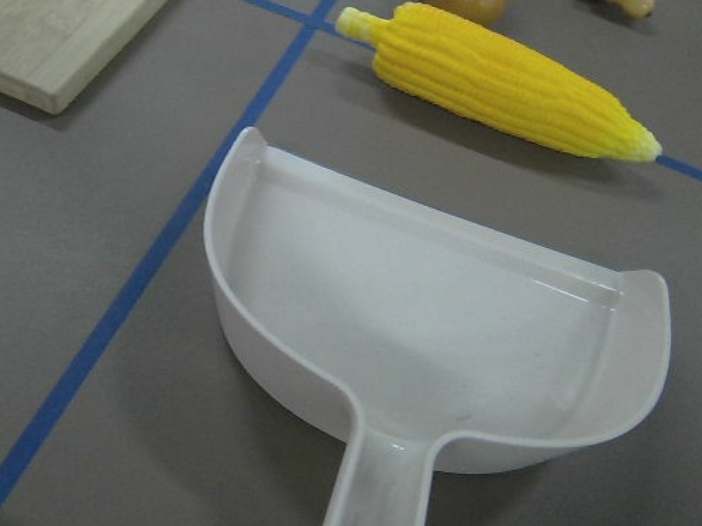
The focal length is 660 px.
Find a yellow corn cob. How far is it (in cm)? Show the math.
Location: (446, 59)
Endpoints: (341, 16), (660, 150)
Apparent size = sqrt((660 - 341)^2 + (150 - 16)^2) = 346 px
Real size ≈ 21.0 cm
Distance from the camera = focal length * real size / apparent size = 660 * 21.0 / 346 = 40.1 cm
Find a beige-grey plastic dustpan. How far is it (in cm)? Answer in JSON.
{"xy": [436, 340], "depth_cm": 33.4}
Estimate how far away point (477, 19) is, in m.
0.45
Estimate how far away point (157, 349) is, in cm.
31.5
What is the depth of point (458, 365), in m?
0.33
